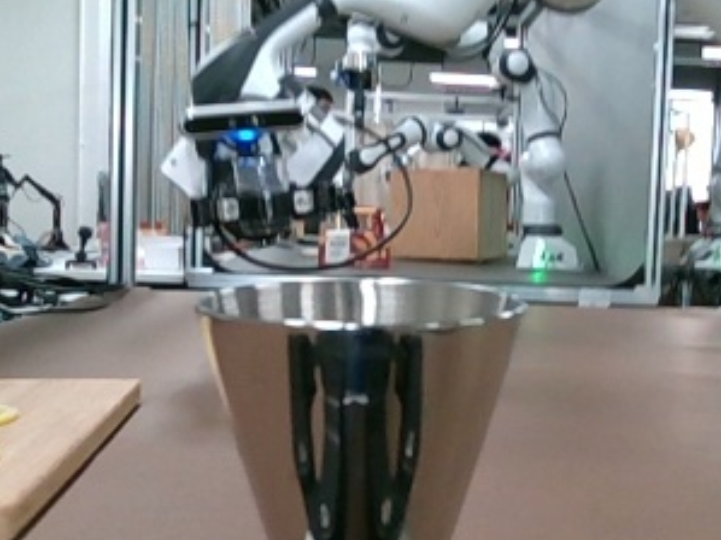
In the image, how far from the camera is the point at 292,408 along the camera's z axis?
0.381 feet

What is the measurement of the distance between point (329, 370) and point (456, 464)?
24 mm

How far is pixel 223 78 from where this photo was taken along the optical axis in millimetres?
953

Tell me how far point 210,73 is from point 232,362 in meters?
0.87

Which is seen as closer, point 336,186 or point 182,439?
point 182,439

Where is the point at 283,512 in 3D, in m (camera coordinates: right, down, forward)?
(-0.010, 0.032, 0.123)

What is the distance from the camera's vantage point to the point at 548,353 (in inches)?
43.15

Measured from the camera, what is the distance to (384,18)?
102.9 cm

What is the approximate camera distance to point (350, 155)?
3.009ft

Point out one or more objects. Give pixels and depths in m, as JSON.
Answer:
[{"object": "jigger", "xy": [360, 427], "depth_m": 0.114}]

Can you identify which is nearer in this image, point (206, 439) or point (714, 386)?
point (206, 439)

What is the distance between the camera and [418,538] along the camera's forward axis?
122 millimetres

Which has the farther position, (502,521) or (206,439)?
(206,439)

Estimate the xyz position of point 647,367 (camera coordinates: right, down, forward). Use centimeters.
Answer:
(31.6, 10.8, 100.7)

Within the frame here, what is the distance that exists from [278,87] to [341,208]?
0.466ft

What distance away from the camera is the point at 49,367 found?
904 millimetres

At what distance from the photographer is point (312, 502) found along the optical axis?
11.9 cm

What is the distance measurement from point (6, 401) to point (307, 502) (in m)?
0.58
